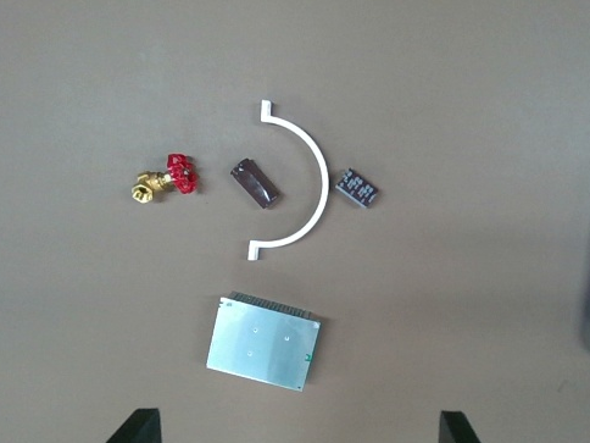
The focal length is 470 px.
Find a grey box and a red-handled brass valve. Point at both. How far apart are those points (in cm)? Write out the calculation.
Grey box: pixel (265, 338), depth ≈ 60.3 cm
Red-handled brass valve: pixel (181, 176), depth ≈ 56.6 cm
Gap in the image plane ≈ 22.3 cm
Depth gap = 60.3 - 56.6 = 3.7 cm
Distance = √(gap in the image plane² + depth gap²) = √(22.3² + 3.7²) = 22.6 cm
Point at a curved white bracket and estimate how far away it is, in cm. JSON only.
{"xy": [256, 245], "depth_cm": 59.8}
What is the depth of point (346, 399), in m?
0.658
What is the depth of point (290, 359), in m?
0.607
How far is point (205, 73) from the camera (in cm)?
58.4
